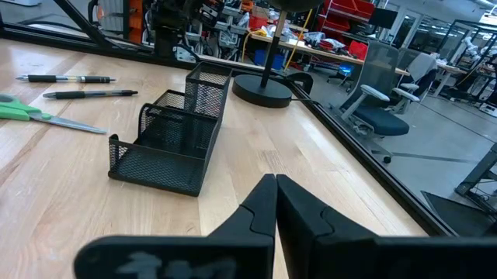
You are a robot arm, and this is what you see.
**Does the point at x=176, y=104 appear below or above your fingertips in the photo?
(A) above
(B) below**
(A) above

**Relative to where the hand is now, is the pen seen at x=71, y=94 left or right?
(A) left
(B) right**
(A) left

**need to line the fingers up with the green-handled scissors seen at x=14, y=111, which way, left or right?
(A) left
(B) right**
(A) left

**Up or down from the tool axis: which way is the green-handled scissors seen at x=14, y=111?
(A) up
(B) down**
(B) down

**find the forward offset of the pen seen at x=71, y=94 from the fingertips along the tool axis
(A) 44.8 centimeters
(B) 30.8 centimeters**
(B) 30.8 centimeters

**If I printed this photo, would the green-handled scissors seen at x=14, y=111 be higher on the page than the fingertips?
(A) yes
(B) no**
(A) yes

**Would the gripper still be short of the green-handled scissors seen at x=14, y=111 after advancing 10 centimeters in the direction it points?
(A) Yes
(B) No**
(A) Yes

